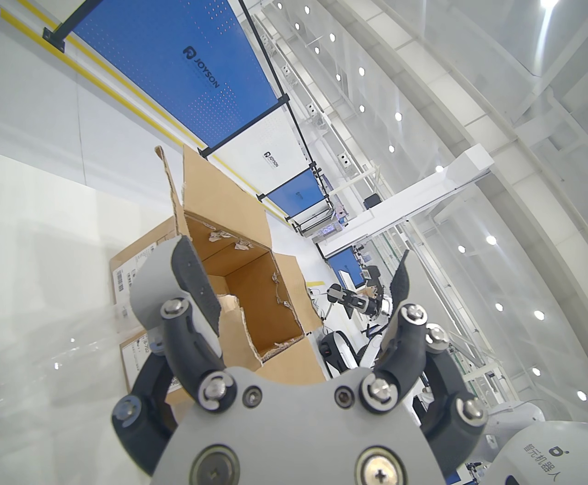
Give me the difference in range between the spot at pixel (510, 63) and the spot at pixel (306, 155), the first being farther. -> Subtracting the depth of the spot at pixel (306, 155) from that of the spot at pixel (510, 63) gives 0.53 meters.
Need the closer of the spot at pixel (106, 155) and the spot at pixel (373, 35) to the camera. -> Between the spot at pixel (106, 155) and the spot at pixel (373, 35), the one more in the foreground is the spot at pixel (106, 155).
Distance, the spot at pixel (493, 391) to the spot at pixel (106, 155)? -> The Euclidean distance from the spot at pixel (493, 391) to the spot at pixel (106, 155) measures 9.18 meters.
I'd like the distance from the camera to the spot at pixel (411, 140). -> From the viewpoint of this photo, the spot at pixel (411, 140) is 6.13 meters away.
i need the depth for the spot at pixel (387, 64) -> Seen from the camera, the spot at pixel (387, 64) lies at a depth of 5.72 meters.
